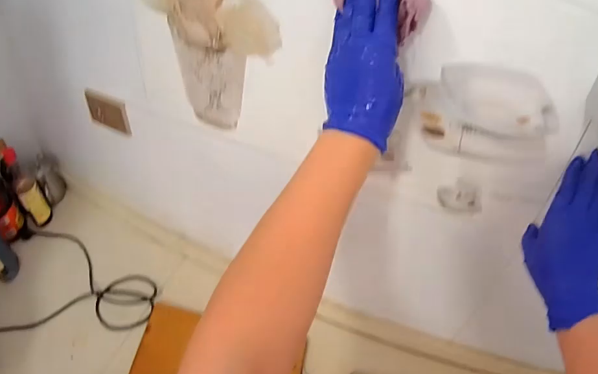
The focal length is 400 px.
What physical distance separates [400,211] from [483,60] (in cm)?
24.3

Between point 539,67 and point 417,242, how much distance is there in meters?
0.307

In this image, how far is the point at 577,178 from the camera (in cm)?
34.0

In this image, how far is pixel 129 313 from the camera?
773 millimetres

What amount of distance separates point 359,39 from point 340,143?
9.8cm

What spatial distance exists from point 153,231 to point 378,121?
2.405 feet

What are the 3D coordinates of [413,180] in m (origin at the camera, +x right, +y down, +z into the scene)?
(0.140, -0.008, 0.476)

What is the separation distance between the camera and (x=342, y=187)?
0.322 m

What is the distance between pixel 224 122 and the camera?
1.839 ft

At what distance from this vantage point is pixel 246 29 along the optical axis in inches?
17.41

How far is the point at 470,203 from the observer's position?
45.4cm

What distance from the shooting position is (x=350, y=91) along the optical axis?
1.143ft

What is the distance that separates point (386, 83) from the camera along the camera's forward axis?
0.339 m

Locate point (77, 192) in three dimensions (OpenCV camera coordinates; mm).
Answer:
(-612, 17, 972)

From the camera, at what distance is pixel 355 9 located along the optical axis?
339 mm

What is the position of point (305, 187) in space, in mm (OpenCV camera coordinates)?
(6, 0, 320)
